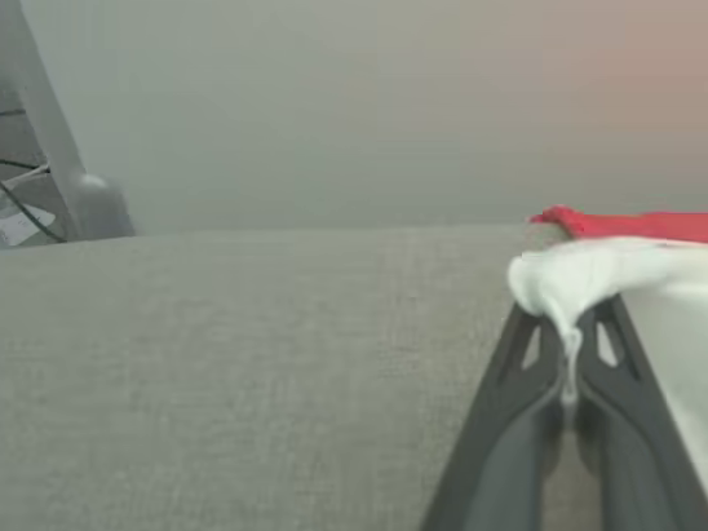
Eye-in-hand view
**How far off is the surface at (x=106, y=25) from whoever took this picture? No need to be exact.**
54 cm

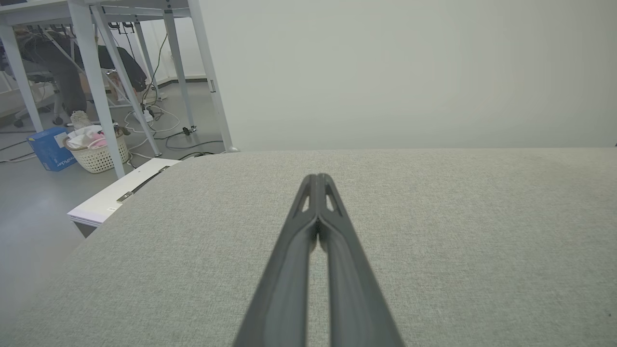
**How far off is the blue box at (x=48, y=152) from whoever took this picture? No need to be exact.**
120 cm

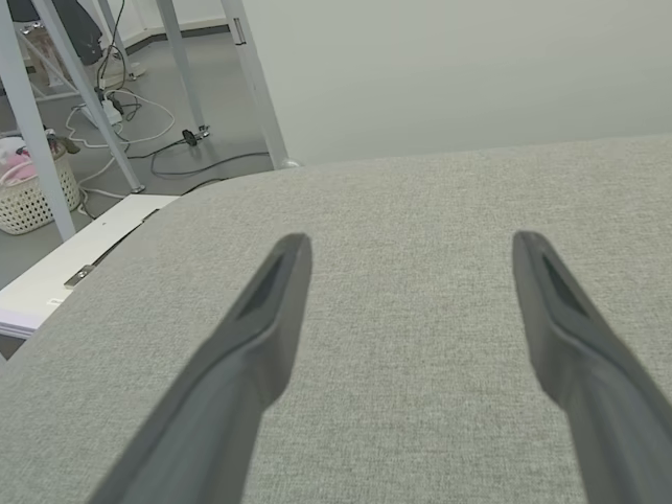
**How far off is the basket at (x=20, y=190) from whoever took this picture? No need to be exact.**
132 cm

